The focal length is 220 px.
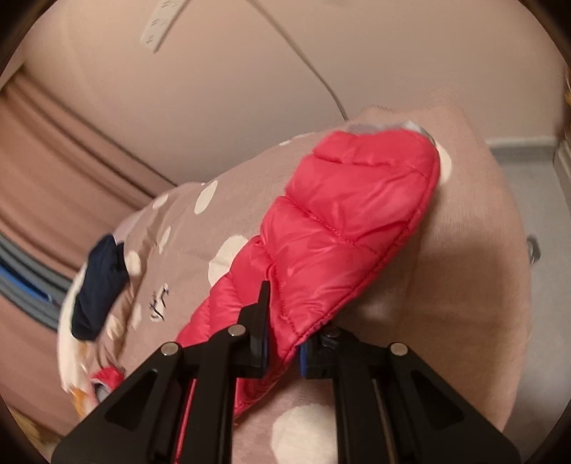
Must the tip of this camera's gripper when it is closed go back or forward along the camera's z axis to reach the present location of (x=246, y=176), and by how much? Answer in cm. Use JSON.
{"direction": "forward", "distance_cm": 15.5}

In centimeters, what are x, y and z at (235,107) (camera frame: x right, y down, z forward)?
(-17.0, -42.0, 63.3)

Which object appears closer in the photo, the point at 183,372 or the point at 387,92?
the point at 183,372

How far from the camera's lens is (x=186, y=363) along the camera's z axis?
0.063 metres

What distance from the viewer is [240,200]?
0.262 m

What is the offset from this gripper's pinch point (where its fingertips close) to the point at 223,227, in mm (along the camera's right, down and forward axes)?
(-78, -44, 131)

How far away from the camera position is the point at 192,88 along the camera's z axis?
1.898 feet

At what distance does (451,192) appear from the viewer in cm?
11.1

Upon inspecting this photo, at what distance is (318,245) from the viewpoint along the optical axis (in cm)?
9.6

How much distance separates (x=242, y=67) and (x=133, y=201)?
1041mm

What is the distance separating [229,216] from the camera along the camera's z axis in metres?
0.263

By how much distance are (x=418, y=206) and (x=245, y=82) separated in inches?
25.59

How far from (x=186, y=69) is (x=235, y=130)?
12.08 inches

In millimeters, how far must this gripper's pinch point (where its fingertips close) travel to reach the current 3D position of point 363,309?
46

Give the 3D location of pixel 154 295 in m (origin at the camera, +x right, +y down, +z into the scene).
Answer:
(-0.240, 0.113, 0.334)

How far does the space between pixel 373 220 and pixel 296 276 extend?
0.041 meters

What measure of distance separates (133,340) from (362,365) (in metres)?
0.484

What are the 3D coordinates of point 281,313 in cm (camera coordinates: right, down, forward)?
(-0.2, 3.4, 9.0)

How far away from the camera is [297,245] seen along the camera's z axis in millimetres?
103

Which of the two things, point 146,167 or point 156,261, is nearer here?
point 156,261

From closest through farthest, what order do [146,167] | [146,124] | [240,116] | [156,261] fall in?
1. [156,261]
2. [240,116]
3. [146,124]
4. [146,167]

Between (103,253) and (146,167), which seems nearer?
(103,253)

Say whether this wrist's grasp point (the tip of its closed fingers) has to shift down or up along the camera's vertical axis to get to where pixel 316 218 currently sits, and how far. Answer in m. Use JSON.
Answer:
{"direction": "up", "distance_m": 0.044}

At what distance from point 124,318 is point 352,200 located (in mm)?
574

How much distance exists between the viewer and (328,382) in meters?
0.104

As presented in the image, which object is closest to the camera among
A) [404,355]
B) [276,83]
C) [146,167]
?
[404,355]

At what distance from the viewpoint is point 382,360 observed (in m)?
0.064
